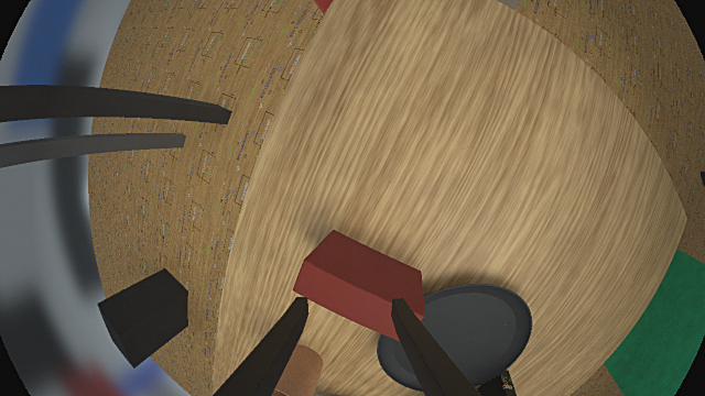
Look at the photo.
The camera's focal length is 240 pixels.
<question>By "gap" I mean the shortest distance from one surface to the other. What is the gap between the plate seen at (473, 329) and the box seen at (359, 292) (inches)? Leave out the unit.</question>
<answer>0.2</answer>
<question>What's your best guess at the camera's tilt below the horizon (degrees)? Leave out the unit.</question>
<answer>74</answer>
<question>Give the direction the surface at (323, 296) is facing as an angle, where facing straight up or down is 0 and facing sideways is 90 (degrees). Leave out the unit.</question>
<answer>0</answer>
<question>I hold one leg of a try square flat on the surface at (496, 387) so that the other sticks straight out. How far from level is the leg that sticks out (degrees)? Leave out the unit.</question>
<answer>0</answer>
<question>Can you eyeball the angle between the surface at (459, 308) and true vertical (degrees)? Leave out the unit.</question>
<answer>90</answer>
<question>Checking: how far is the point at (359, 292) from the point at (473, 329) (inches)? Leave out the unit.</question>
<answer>7.4</answer>
